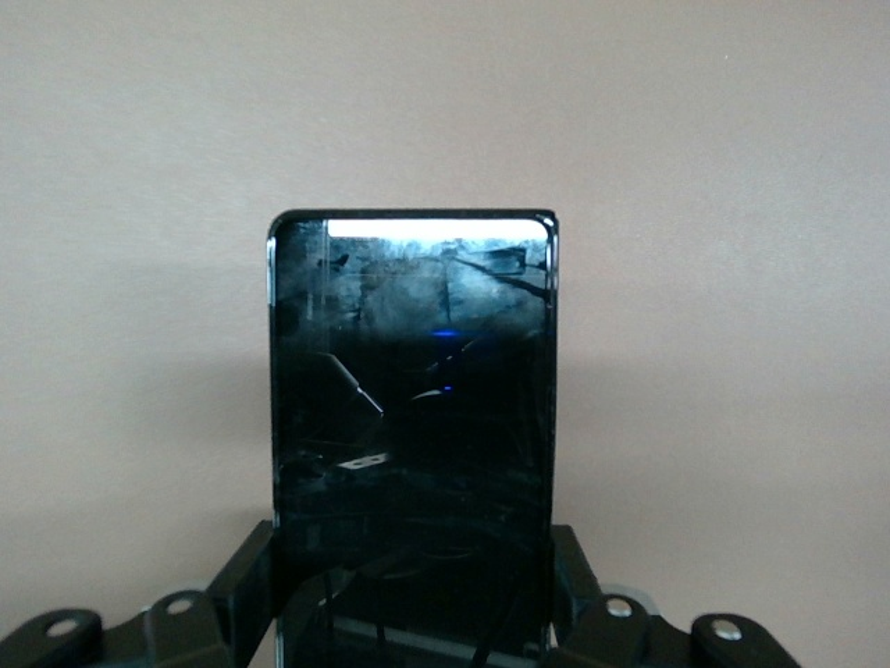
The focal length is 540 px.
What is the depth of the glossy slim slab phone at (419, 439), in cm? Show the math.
True span ≈ 6.8 cm
Endpoints: (273, 439), (552, 439)
Span in pixels = 552 − 273 = 279 px
Distance from the camera = focal length × true span / span in pixels = 540 × 6.8 / 279 = 13.2 cm
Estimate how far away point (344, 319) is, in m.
0.13
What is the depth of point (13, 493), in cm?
18.9
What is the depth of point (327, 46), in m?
0.20
